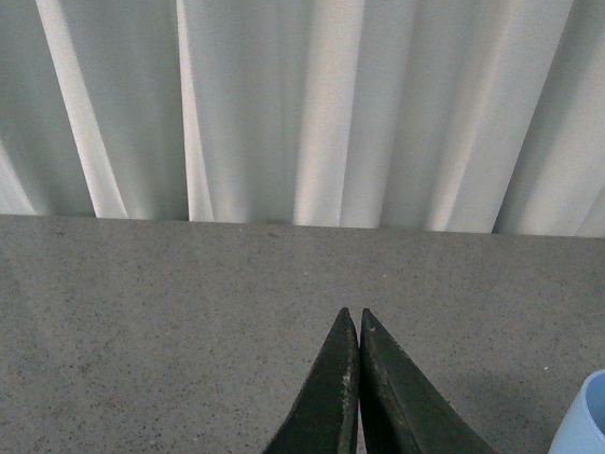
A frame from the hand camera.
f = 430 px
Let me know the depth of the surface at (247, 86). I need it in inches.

20.1 inches.

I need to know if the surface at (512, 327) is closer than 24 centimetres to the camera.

No.

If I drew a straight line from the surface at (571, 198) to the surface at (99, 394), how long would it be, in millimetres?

599 millimetres.

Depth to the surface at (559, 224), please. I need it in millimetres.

597 millimetres.

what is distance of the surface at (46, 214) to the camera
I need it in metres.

0.623 metres.

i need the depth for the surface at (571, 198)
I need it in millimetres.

566 millimetres.

